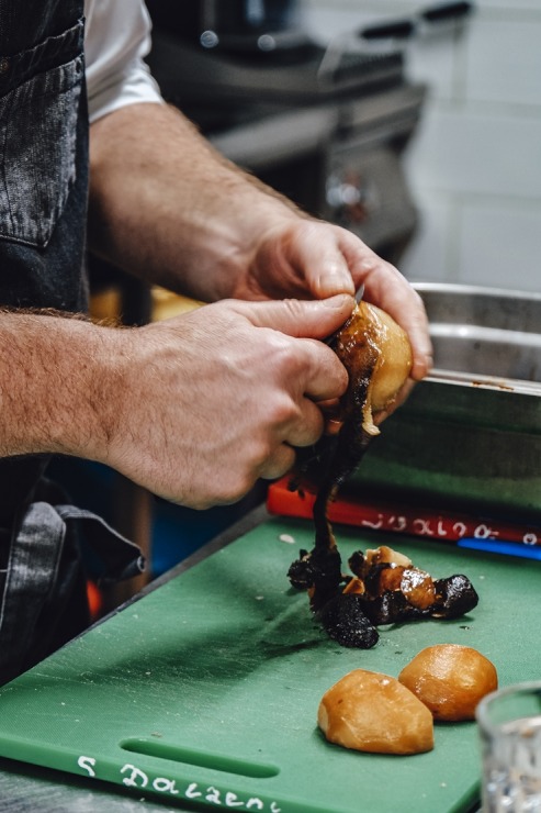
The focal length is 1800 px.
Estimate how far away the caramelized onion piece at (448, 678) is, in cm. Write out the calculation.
Opposite edges: (413, 658), (473, 719)
True size ≈ 4.1 cm
Apparent size = sqrt((473 - 413)^2 + (719 - 658)^2) = 86 px
Distance from the camera = focal length * true size / apparent size = 1800 * 4.1 / 86 = 85.8 cm
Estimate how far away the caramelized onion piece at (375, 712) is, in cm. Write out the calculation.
Opposite edges: (317, 715), (432, 715)
True size ≈ 5.2 cm
Apparent size = 432 - 317 = 115 px
Distance from the camera = focal length * true size / apparent size = 1800 * 5.2 / 115 = 81.4 cm
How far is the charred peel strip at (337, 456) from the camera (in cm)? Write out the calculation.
Opposite edges: (361, 301), (448, 619)
True size ≈ 17.6 cm
Apparent size = sqrt((448 - 361)^2 + (619 - 301)^2) = 330 px
Distance from the camera = focal length * true size / apparent size = 1800 * 17.6 / 330 = 96.0 cm
